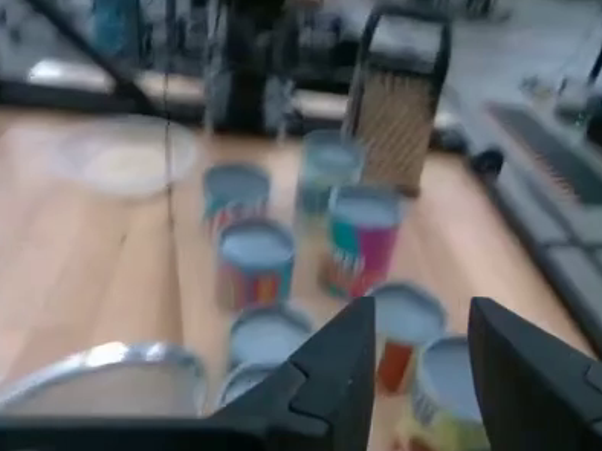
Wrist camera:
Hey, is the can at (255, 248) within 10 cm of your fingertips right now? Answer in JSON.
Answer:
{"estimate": false}
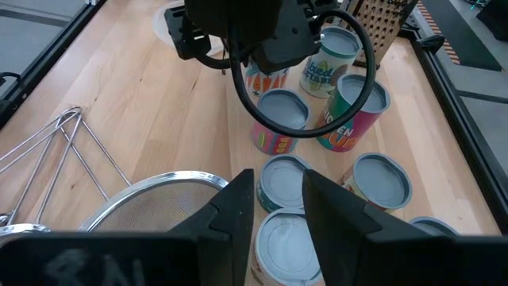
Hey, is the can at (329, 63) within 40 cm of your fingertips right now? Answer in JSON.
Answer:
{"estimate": true}
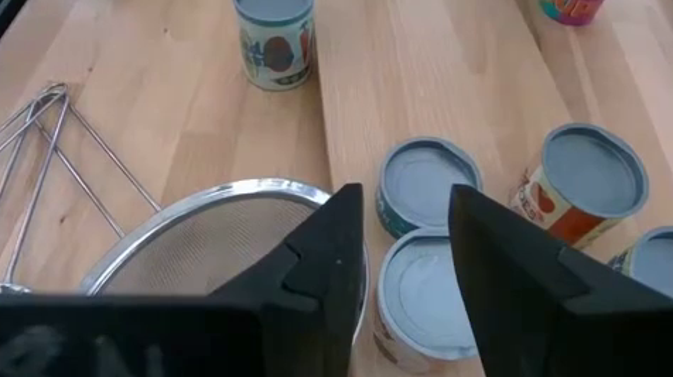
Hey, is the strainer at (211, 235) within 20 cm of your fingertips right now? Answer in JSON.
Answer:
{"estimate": false}
